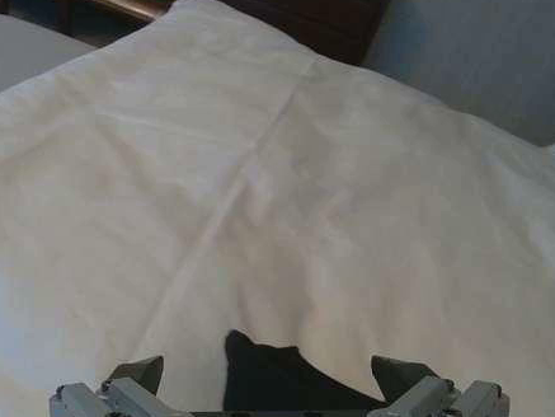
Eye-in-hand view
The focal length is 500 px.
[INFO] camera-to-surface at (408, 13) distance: 119.9 inches
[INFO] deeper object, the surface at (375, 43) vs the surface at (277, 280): the surface at (375, 43)
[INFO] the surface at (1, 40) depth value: 43.7 inches
